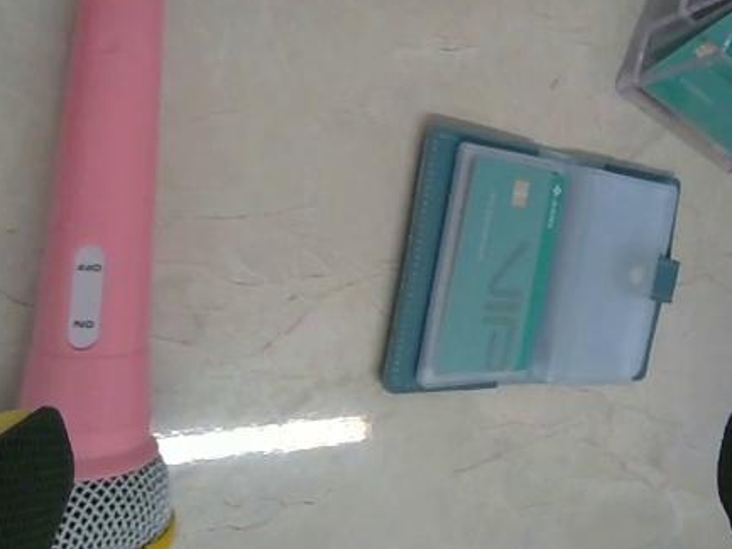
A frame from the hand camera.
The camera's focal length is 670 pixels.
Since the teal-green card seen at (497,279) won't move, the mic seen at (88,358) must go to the right in the image to meet it.
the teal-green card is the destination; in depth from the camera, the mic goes farther
